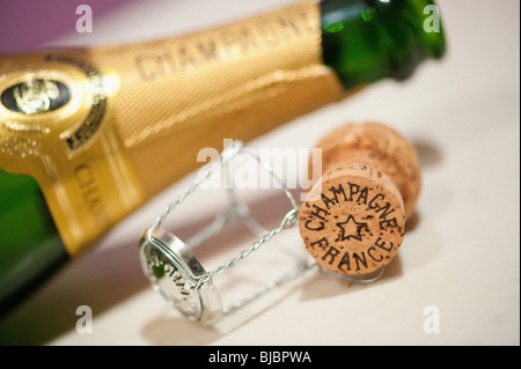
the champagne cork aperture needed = 1.0 inches.
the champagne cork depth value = 8.2 inches.
